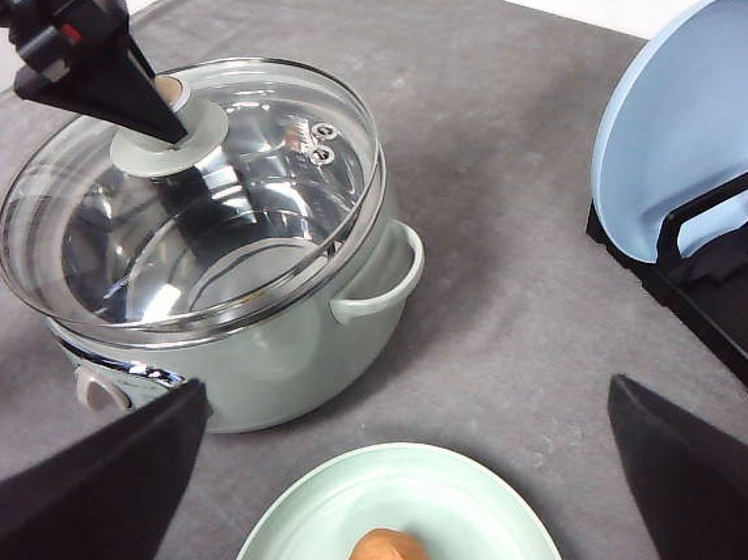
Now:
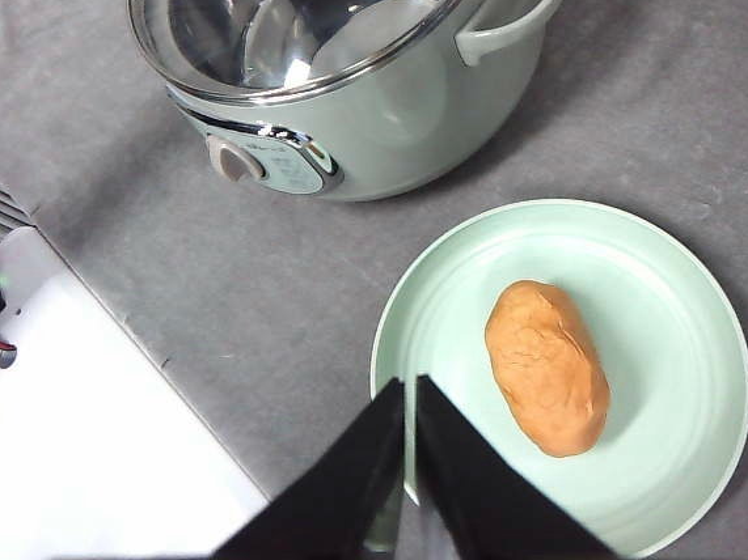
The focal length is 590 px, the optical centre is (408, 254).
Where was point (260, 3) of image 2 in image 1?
[150, 238]
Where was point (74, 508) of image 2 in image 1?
out of view
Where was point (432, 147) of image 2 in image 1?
[302, 388]
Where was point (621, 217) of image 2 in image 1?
[469, 466]
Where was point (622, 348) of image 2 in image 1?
out of view
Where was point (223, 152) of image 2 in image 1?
[91, 384]
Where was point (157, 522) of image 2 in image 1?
out of view
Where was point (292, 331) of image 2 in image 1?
out of view
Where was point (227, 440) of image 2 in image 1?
out of view
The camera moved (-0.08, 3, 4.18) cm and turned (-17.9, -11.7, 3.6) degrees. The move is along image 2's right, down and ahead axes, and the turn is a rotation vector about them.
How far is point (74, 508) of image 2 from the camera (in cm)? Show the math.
Same point in image 1: out of view, so can't triangulate
Depth: about 41.0 cm
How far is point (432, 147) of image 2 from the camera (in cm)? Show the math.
Same point in image 1: (302, 388)
Lens distortion: small
Without the rotation = (302, 388) rotated by (17.9, 11.7, -3.6) degrees = (428, 203)
Shift in y = 203 - 147 = 56 px
Pixels from centre = 203 - 254 = -51 px
Depth = (focal length * move down - pixels from centre * move ahead) / shift = (590 * 3 - (-51) * 4.18) / 56 = (1770 - (-213.18)) / 56 = 1983.18 / 56 = 35.4 cm
